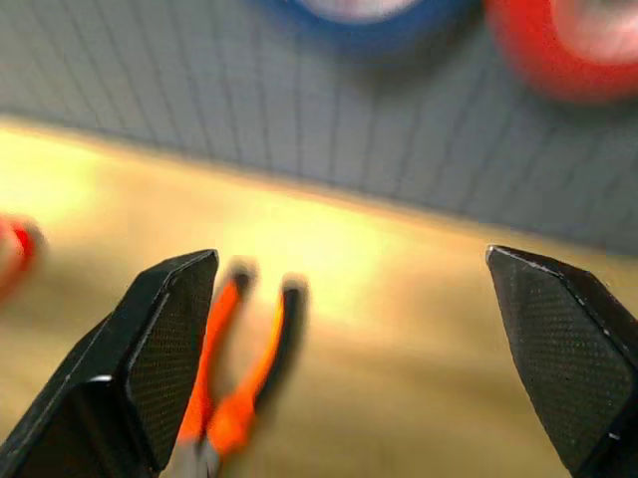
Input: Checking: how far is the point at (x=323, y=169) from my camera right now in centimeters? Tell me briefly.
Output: I'd say 31.6 centimetres.
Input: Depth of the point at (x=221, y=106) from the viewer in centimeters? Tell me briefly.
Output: That's 29.2 centimetres.
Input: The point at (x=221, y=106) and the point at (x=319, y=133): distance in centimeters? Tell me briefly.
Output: It comes to 7.6 centimetres.
